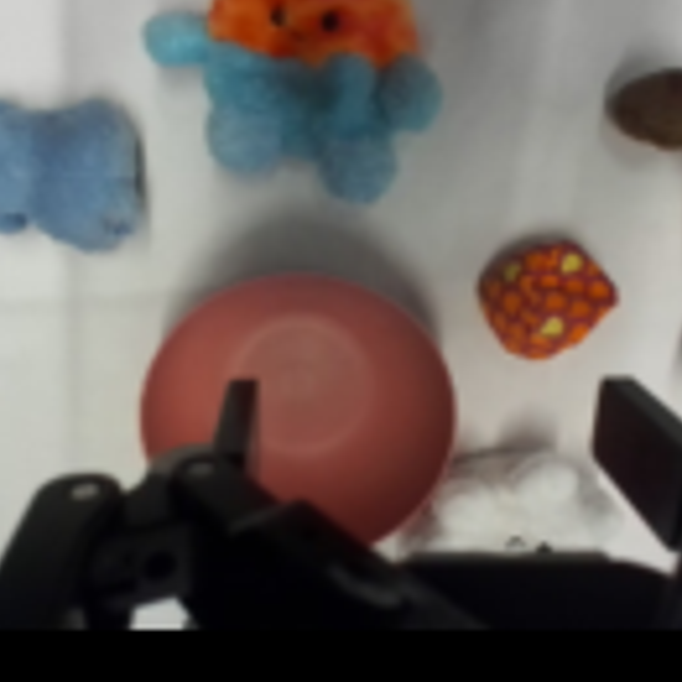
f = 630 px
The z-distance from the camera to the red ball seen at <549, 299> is 35 centimetres.
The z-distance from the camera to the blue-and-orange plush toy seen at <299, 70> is 30 centimetres.
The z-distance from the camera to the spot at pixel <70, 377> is 40 centimetres.
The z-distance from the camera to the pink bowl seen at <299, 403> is 41 centimetres.
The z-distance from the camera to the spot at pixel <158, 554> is 10 centimetres.
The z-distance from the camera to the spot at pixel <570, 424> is 43 centimetres.
